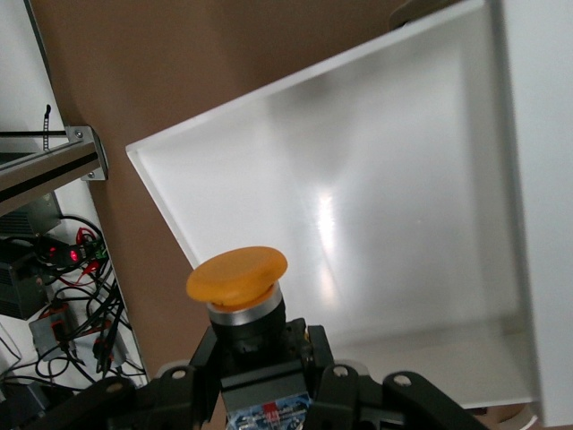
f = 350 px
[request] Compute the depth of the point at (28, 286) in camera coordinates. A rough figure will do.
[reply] It's roughly 23 inches from the lens.
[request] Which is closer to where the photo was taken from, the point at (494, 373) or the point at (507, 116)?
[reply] Pretty sure it's the point at (507, 116).
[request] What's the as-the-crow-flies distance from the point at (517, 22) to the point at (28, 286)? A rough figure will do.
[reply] approx 28 inches
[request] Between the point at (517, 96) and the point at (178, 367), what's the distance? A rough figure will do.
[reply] It comes to 7 inches.
